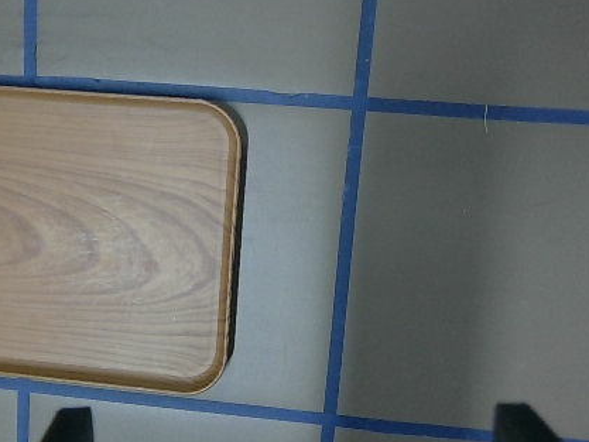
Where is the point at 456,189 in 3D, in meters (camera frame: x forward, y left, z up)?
(0.476, -0.115, 0.023)

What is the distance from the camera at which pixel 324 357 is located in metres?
0.503

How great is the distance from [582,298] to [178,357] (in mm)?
299

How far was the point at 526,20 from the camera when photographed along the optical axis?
452mm

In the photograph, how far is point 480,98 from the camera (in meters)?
0.463

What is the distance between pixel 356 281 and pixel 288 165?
0.326ft

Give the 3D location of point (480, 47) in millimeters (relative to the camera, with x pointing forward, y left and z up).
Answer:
(457, -128, 120)

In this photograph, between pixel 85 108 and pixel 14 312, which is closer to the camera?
pixel 85 108

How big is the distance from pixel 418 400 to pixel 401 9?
0.287 metres

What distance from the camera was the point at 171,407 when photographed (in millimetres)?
514

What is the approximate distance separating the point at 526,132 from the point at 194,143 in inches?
9.22

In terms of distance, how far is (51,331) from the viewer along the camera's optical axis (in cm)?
50.3

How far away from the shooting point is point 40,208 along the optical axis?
0.484 meters

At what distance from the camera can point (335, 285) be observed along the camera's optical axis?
19.37 inches

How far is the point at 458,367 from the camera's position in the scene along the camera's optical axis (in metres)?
0.502

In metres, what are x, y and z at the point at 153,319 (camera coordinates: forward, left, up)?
(0.498, 0.108, -0.076)

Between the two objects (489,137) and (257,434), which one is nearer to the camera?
(489,137)

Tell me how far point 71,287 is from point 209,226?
119 millimetres

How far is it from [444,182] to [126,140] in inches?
9.15

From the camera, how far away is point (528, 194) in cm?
47.6

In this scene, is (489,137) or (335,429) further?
(335,429)
